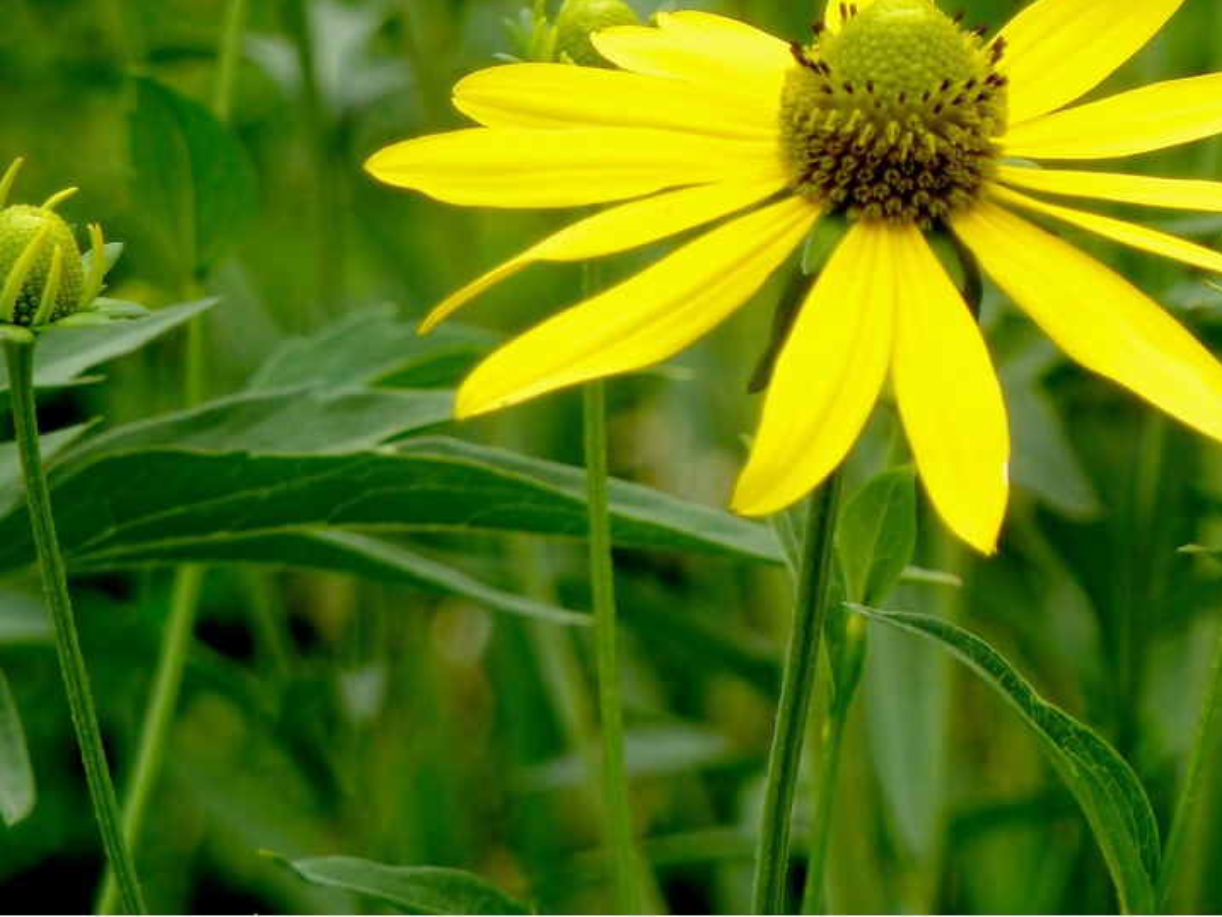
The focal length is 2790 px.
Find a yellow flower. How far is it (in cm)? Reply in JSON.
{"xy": [891, 186], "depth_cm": 24.6}
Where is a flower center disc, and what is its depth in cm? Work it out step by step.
Position in the image: (893, 115)
Edges: (792, 188), (1000, 41)
Apparent size = sqrt((1000 - 792)^2 + (188 - 41)^2) = 255 px
Real size: about 2.3 cm
Depth = focal length * real size / apparent size = 2790 * 2.3 / 255 = 25.2 cm
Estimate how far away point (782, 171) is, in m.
0.249
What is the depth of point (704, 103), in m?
0.252
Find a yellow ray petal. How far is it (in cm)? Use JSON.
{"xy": [1212, 258], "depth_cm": 22.4}
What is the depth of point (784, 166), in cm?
25.0
